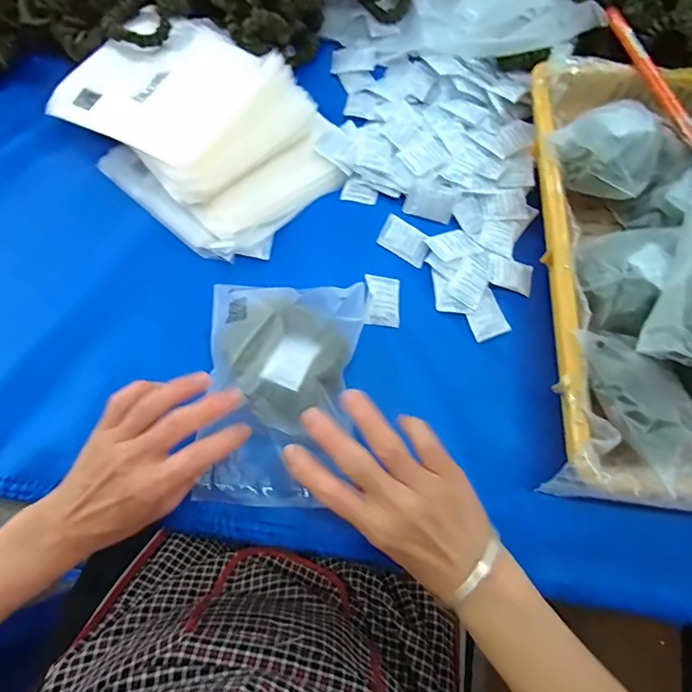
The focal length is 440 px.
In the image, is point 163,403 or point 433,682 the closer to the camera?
point 163,403

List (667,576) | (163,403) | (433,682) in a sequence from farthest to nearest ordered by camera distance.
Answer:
(433,682) → (667,576) → (163,403)

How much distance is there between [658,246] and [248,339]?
1.141 feet

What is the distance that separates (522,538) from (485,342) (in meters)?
0.161

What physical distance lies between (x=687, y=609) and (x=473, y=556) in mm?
199

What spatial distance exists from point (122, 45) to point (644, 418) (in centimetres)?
55.6

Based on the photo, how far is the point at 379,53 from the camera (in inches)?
19.03

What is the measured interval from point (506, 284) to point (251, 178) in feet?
0.835

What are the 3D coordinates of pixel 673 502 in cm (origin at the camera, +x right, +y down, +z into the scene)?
(23.1, 11.1, 31.4)

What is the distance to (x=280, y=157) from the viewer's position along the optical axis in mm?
421

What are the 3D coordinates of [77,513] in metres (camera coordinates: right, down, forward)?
(-0.174, 0.109, 0.288)

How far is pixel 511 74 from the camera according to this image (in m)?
0.471

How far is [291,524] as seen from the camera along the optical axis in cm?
33.8

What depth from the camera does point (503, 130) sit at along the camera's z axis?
46.3cm

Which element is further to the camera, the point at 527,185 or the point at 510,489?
the point at 527,185

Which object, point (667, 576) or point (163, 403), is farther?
point (667, 576)

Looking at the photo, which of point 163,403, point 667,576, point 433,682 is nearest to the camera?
point 163,403

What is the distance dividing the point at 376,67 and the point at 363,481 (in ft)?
1.418

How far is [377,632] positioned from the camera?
17.45 inches

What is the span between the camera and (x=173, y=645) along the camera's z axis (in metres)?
0.354

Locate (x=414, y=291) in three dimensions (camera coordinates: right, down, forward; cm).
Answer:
(6.2, -5.0, 40.5)

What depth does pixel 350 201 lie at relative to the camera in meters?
0.428

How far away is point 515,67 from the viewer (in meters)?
0.463
